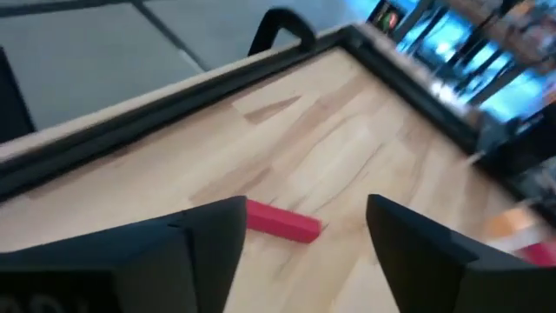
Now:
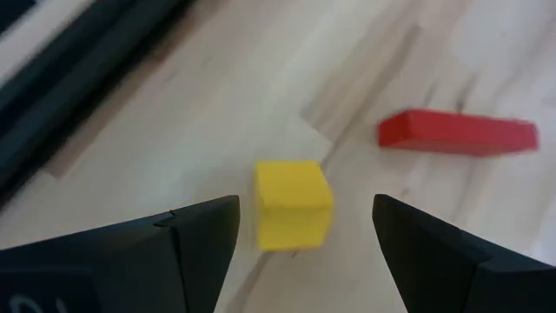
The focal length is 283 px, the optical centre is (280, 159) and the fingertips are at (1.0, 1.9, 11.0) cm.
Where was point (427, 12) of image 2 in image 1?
[279, 162]
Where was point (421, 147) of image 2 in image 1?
[257, 226]
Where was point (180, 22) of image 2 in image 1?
[136, 141]
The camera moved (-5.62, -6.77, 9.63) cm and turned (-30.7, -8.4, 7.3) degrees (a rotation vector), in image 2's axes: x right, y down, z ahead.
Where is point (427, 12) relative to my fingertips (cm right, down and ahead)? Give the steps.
In image 1: (279, 162)
Lens distortion: small
Corrected for the turn = (279, 162) rotated by (30.7, 8.4, -7.3) degrees = (314, -9)
Disparity in x = 314 − 427 = -113 px
Pixels from centre = 314 − 280 = 34 px
Depth = (focal length × move right − pixels from centre × move ahead) ÷ disparity = (283 × (-5.62) − 34 × 9.63) ÷ (-113) = (-1590.46 − 327.42) ÷ (-113) = -1917.88 ÷ (-113) = 17.0 cm
Right of the camera ≈ 9.0 cm
Down from the camera ≈ -8.9 cm
Offset = (right, down, depth) − fingertips = (9.0, -8.9, 17.0) − (1.0, 1.9, 11.0) = (8.0, -10.8, 6.0) cm
Between the fingers? no
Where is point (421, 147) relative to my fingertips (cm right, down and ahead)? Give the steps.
In image 1: (257, 226)
Lens distortion: small
Corrected for the turn = (257, 226) rotated by (30.7, 8.4, -7.3) degrees = (298, 70)
Disparity in x = 298 − 421 = -123 px
Pixels from centre = 298 − 280 = 18 px
Depth = (focal length × move right − pixels from centre × move ahead) ÷ disparity = (283 × (-5.62) − 18 × 9.63) ÷ (-123) = (-1590.46 − 173.34) ÷ (-123) = -1763.8 ÷ (-123) = 14.3 cm
Right of the camera = (x − centre x) × depth ÷ focal length = (421 − 280) × 14.3 ÷ 283 = 7.1 cm
Down from the camera = (y − centre y) × depth ÷ focal length = (147 − 159) × 14.3 ÷ 283 = -0.6 cm
Offset = (right, down, depth) − fingertips = (7.1, -0.6, 14.3) − (1.0, 1.9, 11.0) = (6.1, -2.5, 3.3) cm
Between the fingers? no
